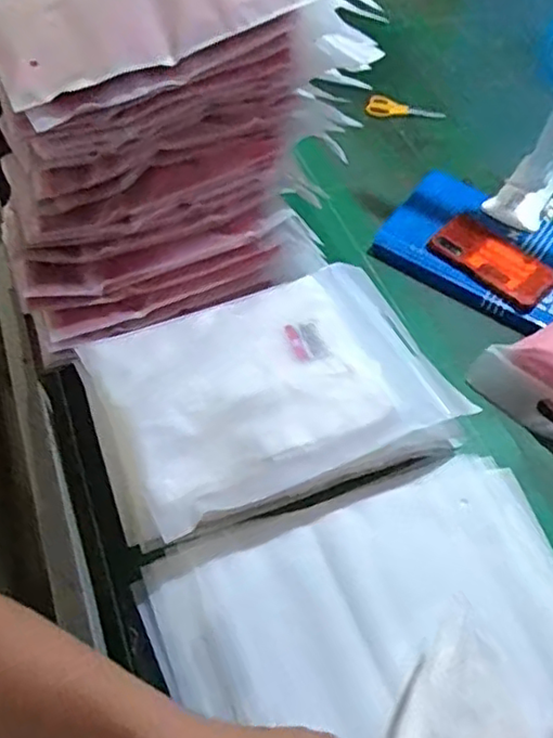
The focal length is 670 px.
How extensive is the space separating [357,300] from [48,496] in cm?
42.7

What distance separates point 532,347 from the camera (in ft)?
2.52

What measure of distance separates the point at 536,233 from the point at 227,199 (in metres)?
0.46

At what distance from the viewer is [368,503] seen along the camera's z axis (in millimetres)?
690

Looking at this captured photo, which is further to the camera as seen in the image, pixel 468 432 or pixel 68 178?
pixel 468 432

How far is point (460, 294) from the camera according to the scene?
885 mm

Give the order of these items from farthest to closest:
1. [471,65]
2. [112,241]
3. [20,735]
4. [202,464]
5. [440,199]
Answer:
[471,65]
[440,199]
[112,241]
[202,464]
[20,735]

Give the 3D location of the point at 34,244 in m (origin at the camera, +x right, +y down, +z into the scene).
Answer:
(-0.255, -0.131, 0.715)

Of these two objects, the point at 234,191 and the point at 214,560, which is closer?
the point at 214,560

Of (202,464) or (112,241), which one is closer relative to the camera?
(202,464)

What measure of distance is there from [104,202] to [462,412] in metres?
0.43

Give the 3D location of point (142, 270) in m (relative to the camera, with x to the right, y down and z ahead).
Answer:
(-0.148, -0.108, 0.749)

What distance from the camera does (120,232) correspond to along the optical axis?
71.6cm

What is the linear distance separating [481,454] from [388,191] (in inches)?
17.97

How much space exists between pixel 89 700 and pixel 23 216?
1.634 feet

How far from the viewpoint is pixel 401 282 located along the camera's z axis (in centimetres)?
90.4

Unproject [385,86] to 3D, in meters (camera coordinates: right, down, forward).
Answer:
(0.192, -0.498, 1.221)

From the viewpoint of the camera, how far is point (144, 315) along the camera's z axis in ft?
2.55

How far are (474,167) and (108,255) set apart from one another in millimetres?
654

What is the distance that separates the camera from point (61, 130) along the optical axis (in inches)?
24.76

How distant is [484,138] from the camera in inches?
43.40

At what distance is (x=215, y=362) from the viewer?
702 millimetres

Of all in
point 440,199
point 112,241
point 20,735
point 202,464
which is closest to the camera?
point 20,735
